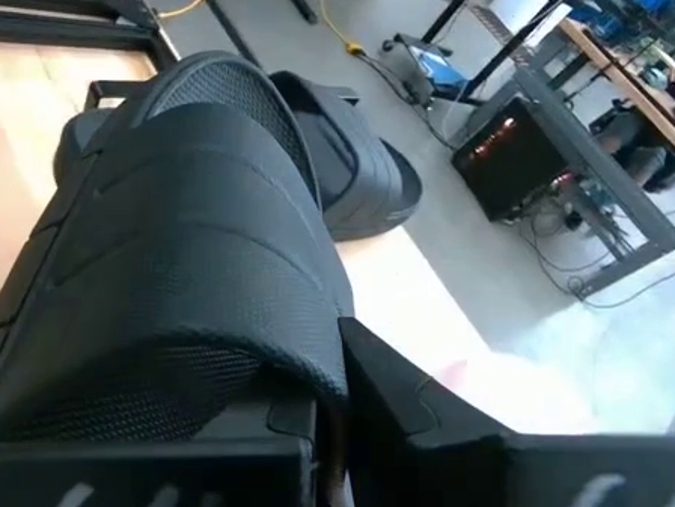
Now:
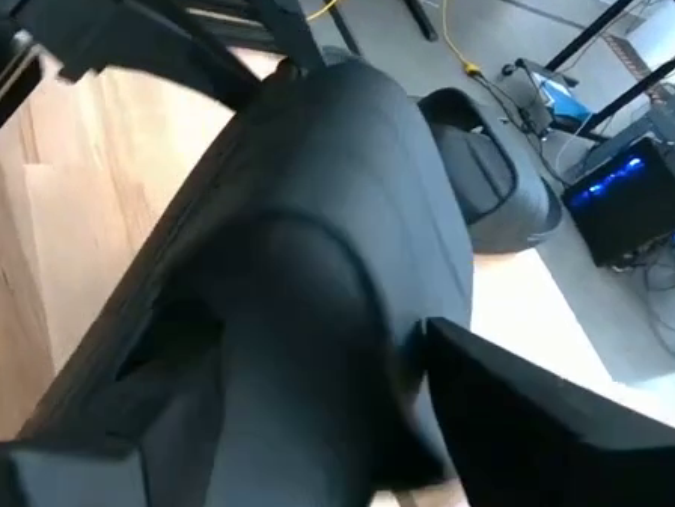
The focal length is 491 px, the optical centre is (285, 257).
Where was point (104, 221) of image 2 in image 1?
out of view
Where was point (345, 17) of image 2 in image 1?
[222, 4]
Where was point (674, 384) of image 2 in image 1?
[566, 317]
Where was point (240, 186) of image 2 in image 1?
moved
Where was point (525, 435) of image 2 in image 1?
on the gripper
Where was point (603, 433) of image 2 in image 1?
on the gripper
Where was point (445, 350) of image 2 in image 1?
on the gripper
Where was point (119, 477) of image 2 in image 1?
on the gripper
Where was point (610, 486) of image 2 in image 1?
on the gripper
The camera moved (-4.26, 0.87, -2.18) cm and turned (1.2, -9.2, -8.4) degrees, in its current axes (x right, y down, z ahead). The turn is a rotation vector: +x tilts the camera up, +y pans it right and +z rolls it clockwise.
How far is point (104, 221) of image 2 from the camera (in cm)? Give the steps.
Same point in image 1: out of view, so can't triangulate
Estimated depth ≈ 37.5 cm
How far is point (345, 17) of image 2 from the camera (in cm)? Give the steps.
Same point in image 1: (222, 4)
Lens distortion: small
With the camera's turn undone = (222, 4) rotated by (-1.2, 9.2, 8.4) degrees = (338, 17)
Shift in x = 338 − 345 = -7 px, too small to triangulate
Estimated depth ≈ 258.7 cm
